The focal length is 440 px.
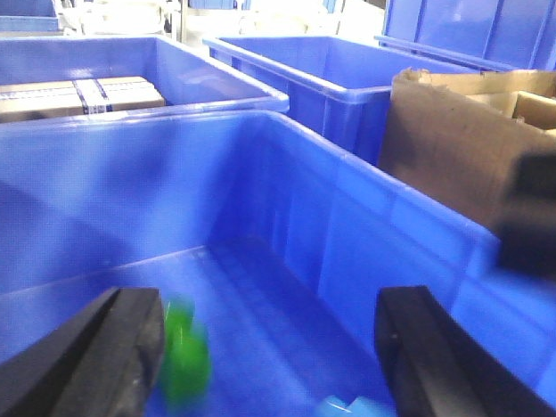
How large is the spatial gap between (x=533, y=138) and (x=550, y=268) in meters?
0.270

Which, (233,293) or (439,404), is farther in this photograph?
(233,293)

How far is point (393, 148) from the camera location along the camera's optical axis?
611 mm

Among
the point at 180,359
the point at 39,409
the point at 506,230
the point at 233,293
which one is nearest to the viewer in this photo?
the point at 39,409

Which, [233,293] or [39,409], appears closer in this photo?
[39,409]

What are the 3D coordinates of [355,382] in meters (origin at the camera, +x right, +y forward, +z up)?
(0.063, 0.373, -0.143)

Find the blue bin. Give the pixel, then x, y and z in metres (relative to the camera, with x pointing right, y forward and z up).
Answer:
(168,173), at (-0.112, 0.446, 0.036)

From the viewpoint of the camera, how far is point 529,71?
65.7cm

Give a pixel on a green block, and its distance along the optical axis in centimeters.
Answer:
(187, 357), 32.9 centimeters

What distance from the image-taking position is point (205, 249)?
51.2 centimetres

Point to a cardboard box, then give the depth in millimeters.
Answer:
(453, 129), 496 millimeters

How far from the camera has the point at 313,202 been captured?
0.431 metres

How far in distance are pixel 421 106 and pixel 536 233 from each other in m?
0.385

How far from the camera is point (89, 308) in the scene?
0.326 ft

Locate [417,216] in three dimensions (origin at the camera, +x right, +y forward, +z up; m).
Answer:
(0.098, 0.315, -0.006)

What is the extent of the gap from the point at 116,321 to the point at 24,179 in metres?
0.342

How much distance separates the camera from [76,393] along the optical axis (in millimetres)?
77

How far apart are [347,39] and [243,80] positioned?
0.510m

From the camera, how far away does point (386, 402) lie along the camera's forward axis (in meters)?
0.351

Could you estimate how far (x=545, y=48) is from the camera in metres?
0.742
